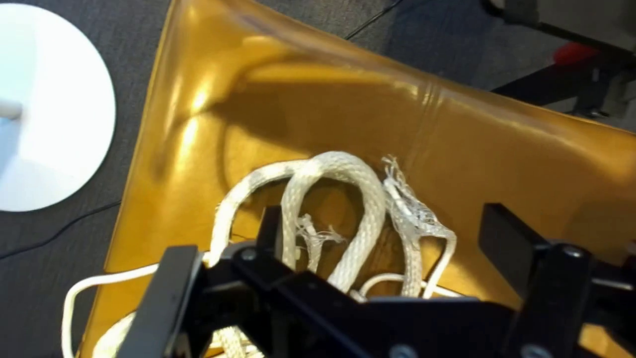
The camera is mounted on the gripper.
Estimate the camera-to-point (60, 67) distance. 101.5 cm.
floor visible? Yes.
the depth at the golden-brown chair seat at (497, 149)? 30.5 cm.
